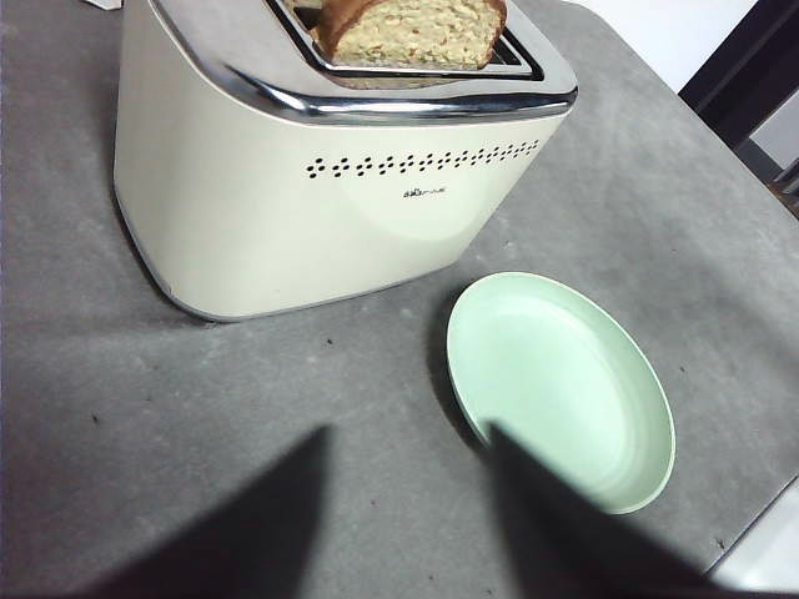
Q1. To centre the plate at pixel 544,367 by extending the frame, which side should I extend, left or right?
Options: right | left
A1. right

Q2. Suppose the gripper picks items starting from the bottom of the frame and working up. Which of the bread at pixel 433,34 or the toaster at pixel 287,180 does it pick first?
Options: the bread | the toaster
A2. the toaster

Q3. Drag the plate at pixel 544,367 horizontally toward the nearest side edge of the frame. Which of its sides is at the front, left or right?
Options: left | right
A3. right

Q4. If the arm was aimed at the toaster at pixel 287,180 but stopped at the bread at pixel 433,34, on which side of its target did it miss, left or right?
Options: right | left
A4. right

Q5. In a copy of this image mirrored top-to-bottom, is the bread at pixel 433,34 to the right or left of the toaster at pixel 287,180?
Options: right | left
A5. right

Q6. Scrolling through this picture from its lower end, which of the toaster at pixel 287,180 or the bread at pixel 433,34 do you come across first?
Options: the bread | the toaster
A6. the toaster

